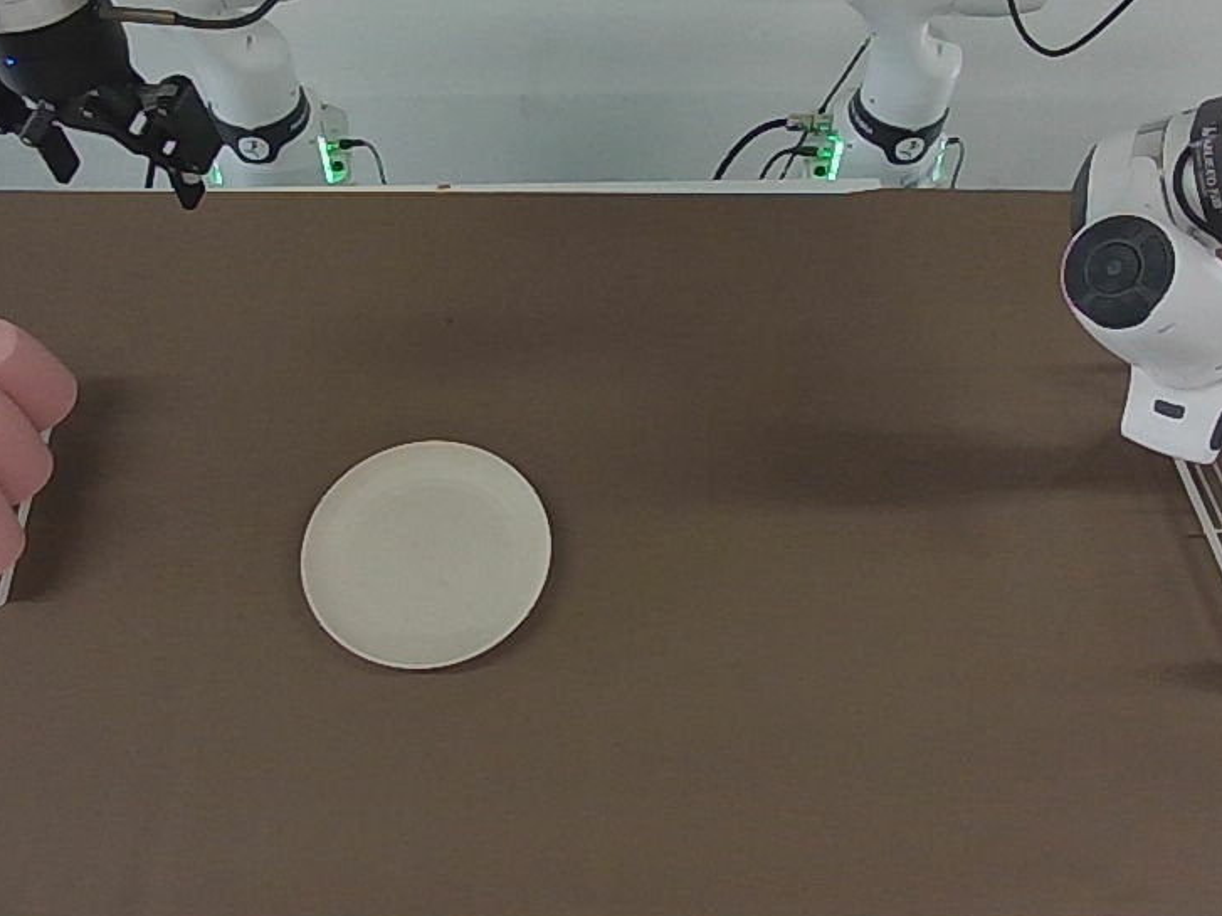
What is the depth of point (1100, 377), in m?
1.095
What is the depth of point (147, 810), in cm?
82.8
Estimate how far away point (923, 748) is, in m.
0.868
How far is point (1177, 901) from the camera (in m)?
0.801
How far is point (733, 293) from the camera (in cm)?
116.2
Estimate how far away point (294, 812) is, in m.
0.831
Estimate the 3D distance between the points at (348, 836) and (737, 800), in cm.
31.4
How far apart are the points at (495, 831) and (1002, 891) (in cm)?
39.8
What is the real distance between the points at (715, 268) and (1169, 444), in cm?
54.9
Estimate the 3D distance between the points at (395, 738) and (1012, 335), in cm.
76.5
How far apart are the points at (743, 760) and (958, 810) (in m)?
0.177
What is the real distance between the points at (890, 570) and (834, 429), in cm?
16.1
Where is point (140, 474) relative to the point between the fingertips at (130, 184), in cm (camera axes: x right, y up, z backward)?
-12.6, -22.3, -30.8
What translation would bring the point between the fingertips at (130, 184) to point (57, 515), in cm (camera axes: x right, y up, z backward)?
-19.0, -25.8, -27.7
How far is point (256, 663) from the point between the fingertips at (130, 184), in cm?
42.8
